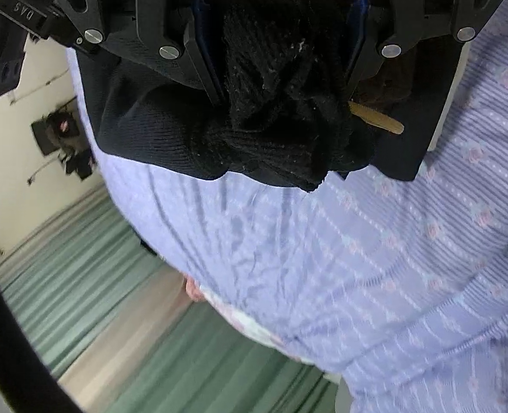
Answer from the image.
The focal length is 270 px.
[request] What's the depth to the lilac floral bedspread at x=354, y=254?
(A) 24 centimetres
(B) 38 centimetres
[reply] (B) 38 centimetres
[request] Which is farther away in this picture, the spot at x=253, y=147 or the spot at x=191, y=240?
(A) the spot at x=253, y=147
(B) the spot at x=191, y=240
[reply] (B) the spot at x=191, y=240
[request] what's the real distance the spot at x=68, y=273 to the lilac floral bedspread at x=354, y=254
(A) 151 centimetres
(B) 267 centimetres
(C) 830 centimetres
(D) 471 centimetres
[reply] (B) 267 centimetres
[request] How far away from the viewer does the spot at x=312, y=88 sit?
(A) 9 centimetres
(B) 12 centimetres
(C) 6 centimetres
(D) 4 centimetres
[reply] (A) 9 centimetres
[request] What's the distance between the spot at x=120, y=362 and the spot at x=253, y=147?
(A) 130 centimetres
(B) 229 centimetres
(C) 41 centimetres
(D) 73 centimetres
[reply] (B) 229 centimetres
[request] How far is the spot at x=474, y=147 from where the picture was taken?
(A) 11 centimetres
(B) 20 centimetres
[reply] (B) 20 centimetres
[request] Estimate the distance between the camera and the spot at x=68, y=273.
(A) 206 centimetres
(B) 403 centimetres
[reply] (A) 206 centimetres
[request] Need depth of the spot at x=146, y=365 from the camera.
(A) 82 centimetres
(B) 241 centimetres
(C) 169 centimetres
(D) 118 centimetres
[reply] (C) 169 centimetres
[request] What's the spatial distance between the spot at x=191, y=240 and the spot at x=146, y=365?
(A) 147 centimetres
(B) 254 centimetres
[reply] (A) 147 centimetres
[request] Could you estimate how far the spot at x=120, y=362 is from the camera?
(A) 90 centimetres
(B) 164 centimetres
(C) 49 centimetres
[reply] (B) 164 centimetres
